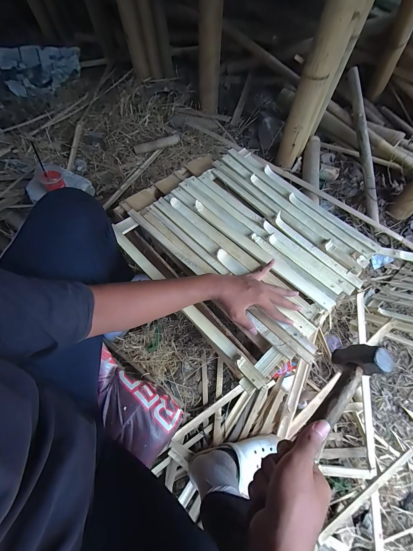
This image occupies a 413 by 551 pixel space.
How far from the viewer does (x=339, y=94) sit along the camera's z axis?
1297 millimetres

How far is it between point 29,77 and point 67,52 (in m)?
0.26

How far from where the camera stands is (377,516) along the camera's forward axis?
0.60m

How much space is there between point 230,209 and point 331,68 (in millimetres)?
664

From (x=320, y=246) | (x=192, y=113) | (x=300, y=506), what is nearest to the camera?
(x=300, y=506)

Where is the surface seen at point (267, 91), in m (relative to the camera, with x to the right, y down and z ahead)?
(0.363, -1.092, 1.305)

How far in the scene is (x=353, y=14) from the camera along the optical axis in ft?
2.10

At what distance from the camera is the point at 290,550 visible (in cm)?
19.6

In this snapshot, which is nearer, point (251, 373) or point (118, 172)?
point (251, 373)

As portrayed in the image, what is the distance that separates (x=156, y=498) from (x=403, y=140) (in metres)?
1.53

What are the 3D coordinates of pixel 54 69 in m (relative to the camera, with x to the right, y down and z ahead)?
(-0.883, -1.198, 1.283)

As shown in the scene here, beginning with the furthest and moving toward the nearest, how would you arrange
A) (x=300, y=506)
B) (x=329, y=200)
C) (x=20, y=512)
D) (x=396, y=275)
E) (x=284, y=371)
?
(x=329, y=200) → (x=396, y=275) → (x=284, y=371) → (x=300, y=506) → (x=20, y=512)

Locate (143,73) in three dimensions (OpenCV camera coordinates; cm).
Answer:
(-38.3, -121.8, 132.9)

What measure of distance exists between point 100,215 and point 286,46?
4.653ft

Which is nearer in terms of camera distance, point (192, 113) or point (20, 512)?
point (20, 512)

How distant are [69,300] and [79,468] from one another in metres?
0.21

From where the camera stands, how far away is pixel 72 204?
42.6cm

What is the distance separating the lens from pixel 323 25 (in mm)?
639

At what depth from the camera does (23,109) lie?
121.3 centimetres

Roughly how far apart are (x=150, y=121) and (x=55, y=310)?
3.830 feet

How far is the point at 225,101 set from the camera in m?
1.27

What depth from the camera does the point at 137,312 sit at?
401mm

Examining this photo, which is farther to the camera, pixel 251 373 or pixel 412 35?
pixel 412 35
